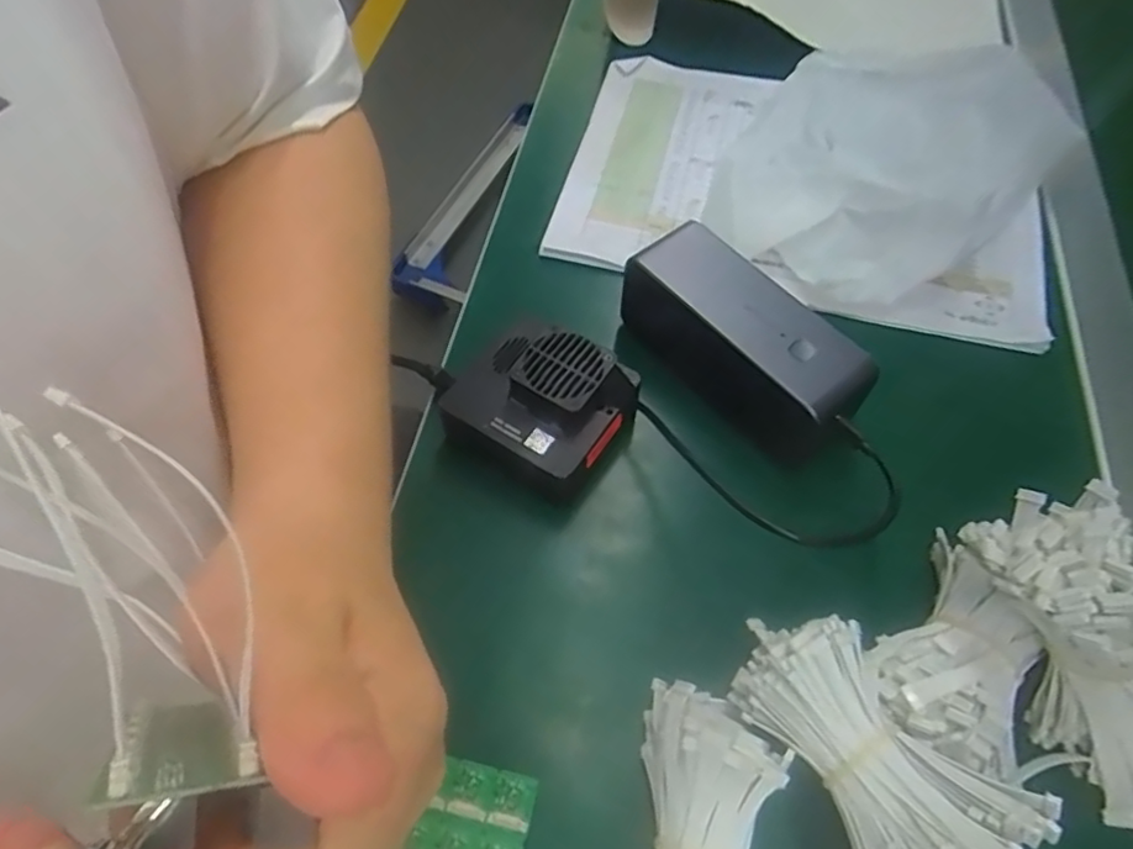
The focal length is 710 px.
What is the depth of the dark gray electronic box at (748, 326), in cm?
36.2
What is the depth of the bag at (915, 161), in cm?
43.7
